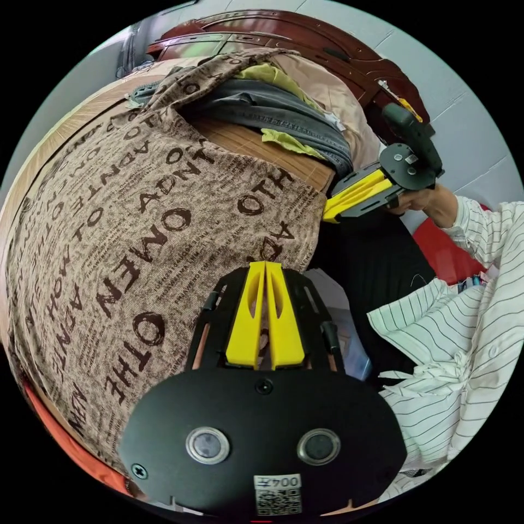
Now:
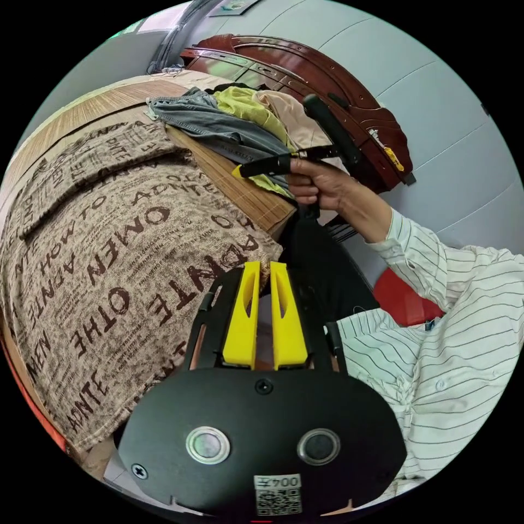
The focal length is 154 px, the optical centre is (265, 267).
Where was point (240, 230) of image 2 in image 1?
[273, 215]
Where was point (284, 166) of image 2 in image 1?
moved
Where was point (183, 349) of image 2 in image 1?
hidden
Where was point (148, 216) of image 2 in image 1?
[167, 223]
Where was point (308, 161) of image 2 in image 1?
moved
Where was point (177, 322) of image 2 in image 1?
hidden
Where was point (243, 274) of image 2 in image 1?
moved
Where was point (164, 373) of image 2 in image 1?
hidden
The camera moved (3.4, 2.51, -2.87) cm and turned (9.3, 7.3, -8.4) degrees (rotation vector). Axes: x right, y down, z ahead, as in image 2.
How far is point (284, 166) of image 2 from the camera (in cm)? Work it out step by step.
In image 1: it moved, so can't triangulate
Depth ≈ 19.1 cm
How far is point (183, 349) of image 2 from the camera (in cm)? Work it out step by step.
In image 1: hidden, so can't triangulate
Depth ≈ 14.6 cm
